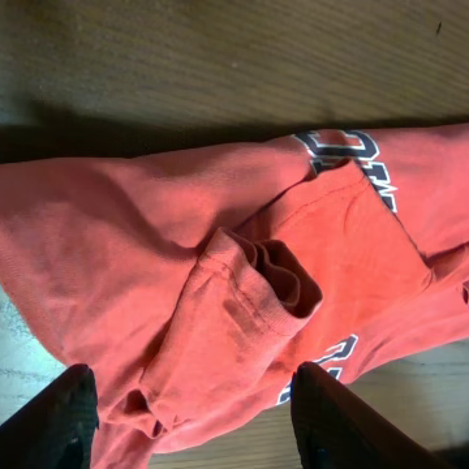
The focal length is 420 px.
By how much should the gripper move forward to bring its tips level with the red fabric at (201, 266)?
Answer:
~0.084 m.
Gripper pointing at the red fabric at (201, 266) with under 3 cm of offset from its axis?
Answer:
Yep.
